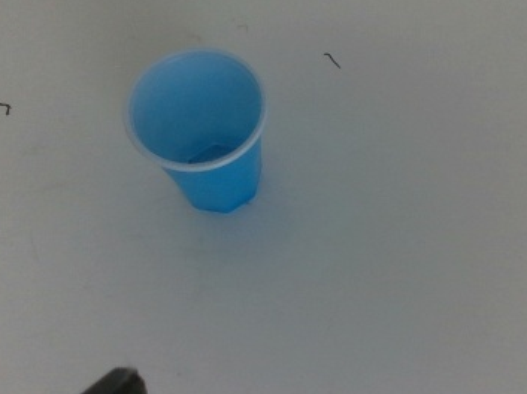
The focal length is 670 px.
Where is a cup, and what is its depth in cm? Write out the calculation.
Pixel: (196, 109)
Opposite edges: (187, 197), (202, 50)
Apparent span = sqrt((202 - 187)**2 + (197 - 50)**2) = 148 px
True span ~ 7.8 cm
Distance from the camera = focal length * true span / apparent span = 670 * 7.8 / 148 = 35.3 cm
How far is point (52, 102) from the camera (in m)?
0.442
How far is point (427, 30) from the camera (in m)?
0.457
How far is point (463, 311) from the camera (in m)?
0.383
